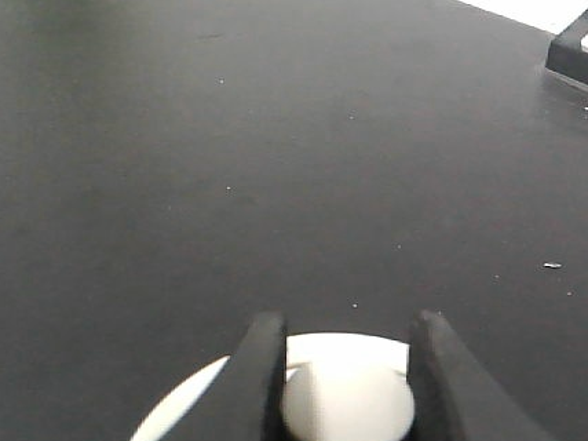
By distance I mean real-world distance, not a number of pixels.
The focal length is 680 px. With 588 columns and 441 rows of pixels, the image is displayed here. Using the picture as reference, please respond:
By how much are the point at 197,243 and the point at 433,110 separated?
0.224m

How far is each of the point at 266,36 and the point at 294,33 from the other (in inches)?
1.09

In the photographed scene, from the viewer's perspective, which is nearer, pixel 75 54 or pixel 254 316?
pixel 254 316

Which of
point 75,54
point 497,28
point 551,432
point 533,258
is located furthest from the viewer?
point 497,28

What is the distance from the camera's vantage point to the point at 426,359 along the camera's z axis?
0.099 meters

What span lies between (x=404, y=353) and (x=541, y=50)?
53.1 cm

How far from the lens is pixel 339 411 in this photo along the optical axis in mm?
107

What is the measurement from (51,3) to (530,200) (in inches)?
20.99

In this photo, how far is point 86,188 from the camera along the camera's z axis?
14.76 inches

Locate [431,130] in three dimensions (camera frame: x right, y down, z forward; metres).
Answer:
(0.093, -0.061, 0.447)

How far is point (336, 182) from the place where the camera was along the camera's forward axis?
0.382 metres

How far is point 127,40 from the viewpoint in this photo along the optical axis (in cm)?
59.4

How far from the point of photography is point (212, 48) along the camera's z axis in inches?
22.88

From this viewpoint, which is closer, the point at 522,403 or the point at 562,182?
the point at 522,403

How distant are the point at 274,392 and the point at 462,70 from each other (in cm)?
49.3

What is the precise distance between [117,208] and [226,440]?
291 millimetres

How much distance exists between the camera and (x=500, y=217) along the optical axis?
1.154 ft

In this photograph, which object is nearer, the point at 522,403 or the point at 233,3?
the point at 522,403

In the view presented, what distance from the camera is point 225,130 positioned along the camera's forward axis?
0.440m

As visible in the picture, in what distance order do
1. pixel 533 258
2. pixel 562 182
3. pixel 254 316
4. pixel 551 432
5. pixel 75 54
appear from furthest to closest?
pixel 75 54 > pixel 562 182 > pixel 533 258 > pixel 254 316 > pixel 551 432

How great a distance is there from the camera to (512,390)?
24.8cm

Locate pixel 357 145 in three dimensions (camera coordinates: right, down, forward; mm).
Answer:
(40, -48, 425)

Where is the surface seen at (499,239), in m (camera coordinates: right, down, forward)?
(0.103, 0.009, 0.334)
